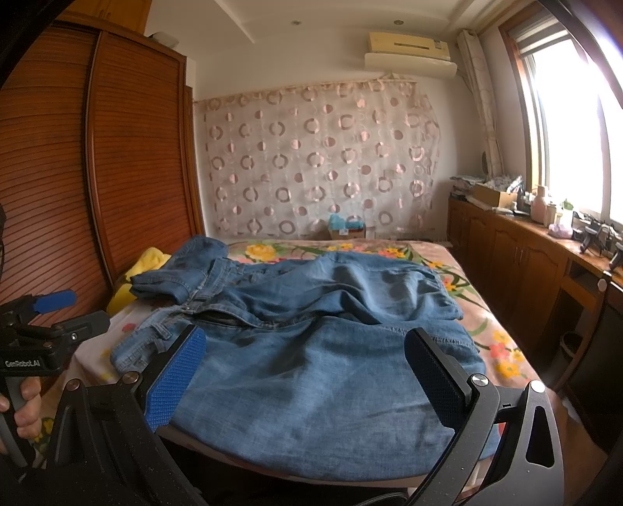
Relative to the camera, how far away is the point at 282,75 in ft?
5.79

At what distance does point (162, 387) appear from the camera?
65mm

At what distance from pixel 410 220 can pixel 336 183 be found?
0.77 m

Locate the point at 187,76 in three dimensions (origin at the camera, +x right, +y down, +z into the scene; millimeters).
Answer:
(-1212, -1866, 1719)

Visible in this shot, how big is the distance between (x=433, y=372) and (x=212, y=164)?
2.48 meters

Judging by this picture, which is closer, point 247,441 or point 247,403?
point 247,441

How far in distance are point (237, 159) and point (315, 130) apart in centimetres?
77.9

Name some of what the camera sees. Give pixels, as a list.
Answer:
- bed [502, 351]

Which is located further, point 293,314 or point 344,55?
point 344,55

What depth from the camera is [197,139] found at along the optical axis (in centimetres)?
205.8

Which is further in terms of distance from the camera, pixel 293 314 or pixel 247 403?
pixel 293 314

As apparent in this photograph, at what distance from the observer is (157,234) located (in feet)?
3.50

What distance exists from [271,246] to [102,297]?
1.07 meters

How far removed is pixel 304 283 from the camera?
0.47 meters

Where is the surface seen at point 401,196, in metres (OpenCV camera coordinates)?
(0.867, -0.552, 1.996)

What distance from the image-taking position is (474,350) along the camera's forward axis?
0.874 ft

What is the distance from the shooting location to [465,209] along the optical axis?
1.64m

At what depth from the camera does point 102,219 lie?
70.7 cm
